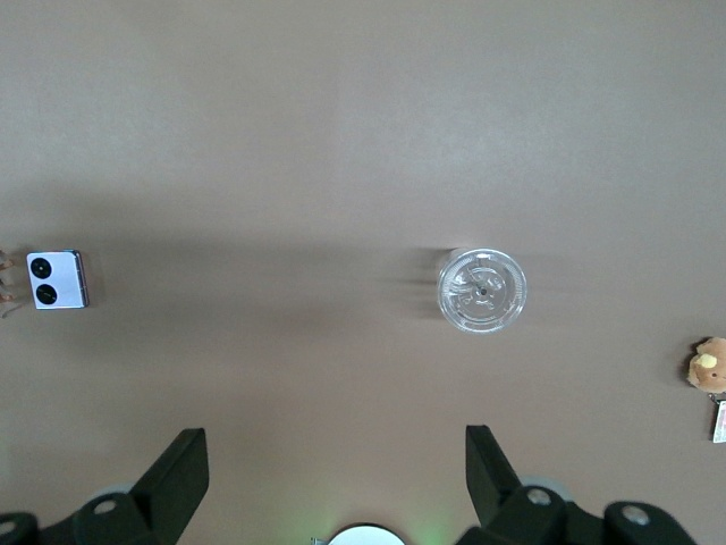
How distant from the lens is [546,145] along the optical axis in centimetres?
59.0

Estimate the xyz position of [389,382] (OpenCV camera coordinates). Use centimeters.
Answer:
(3.6, 16.5, 67.1)

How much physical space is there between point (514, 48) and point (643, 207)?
0.913ft

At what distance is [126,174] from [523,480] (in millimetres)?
763

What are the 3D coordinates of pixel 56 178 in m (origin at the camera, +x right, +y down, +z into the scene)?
(-0.453, -0.140, 0.636)

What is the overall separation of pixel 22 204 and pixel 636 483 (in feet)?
3.389

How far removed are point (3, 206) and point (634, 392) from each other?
3.227 ft

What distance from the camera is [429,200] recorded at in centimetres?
61.4

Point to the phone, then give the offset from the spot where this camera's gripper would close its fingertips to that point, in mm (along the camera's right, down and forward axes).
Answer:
[57, 279], offset (-444, -52, 478)

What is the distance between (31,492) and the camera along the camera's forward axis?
0.749 meters

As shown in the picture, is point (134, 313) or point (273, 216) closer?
point (273, 216)

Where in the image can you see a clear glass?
[481, 291]

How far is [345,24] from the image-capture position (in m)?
0.573

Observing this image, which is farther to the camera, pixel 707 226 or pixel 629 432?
pixel 629 432

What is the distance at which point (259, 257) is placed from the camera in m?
0.644

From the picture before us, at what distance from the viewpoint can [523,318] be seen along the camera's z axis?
0.640 meters

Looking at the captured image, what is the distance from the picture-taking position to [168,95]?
1.983ft

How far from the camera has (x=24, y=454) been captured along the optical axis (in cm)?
73.5

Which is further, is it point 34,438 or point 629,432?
point 34,438
